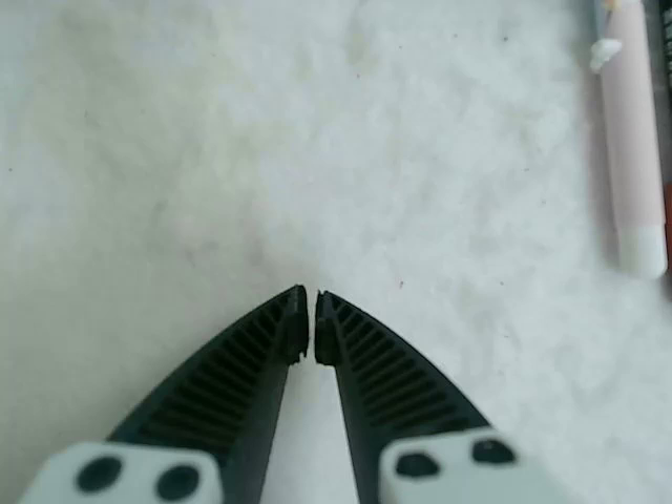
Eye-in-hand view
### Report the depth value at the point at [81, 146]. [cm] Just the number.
18.2

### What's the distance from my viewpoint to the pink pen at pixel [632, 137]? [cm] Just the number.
18.2

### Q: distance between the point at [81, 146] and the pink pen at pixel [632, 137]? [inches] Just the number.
8.3

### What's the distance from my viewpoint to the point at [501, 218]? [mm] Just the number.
187

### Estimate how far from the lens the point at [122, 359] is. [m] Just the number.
0.176

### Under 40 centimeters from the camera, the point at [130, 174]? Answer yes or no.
Yes

